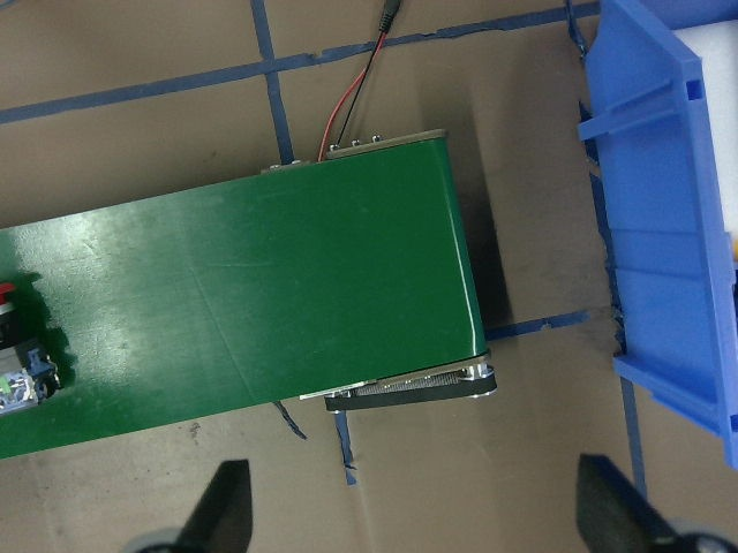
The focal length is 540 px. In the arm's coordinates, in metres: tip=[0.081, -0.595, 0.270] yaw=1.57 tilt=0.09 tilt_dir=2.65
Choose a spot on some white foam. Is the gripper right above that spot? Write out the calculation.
White foam: pixel (713, 43)
Where the gripper would land: (377, 354)
Error right in the picture ≈ 0.256 m
Error up in the picture ≈ 0.217 m
Picture right, in the arm's axes = (cos(yaw), sin(yaw)) = (cos(1.57), sin(1.57)) = (0.001, 1.000)
Picture up, in the arm's axes = (-sin(yaw), cos(yaw)) = (-1.000, 0.001)
Move = error right * picture right + error up * picture up = 0.256 * (0.001, 1.000) + 0.217 * (-1.000, 0.001) = (-0.217, 0.256) m
Target = tip + move = (0.081, -0.595) + (-0.217, 0.256) = (-0.136, -0.339) m
Length of the move = sqrt((-0.217)^2 + 0.256^2) = 0.336 m
Lined up (within 0.02 m)? 0.336 >= 0.02, so no
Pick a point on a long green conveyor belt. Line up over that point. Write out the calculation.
Long green conveyor belt: pixel (278, 285)
Where the gripper would land: (377, 354)
Error right in the picture ≈ -0.065 m
Error up in the picture ≈ 0.048 m
Picture right, in the arm's axes = (cos(yaw), sin(yaw)) = (cos(1.57), sin(1.57)) = (0.001, 1.000)
Picture up, in the arm's axes = (-sin(yaw), cos(yaw)) = (-1.000, 0.001)
Move = error right * picture right + error up * picture up = -0.065 * (0.001, 1.000) + 0.048 * (-1.000, 0.001) = (-0.048, -0.065) m
Target = tip + move = (0.081, -0.595) + (-0.048, -0.065) = (0.033, -0.660) m
Length of the move = sqrt((-0.048)^2 + (-0.065)^2) = 0.081 m
Lined up already (within 0.02 m)? 0.081 >= 0.02, so no
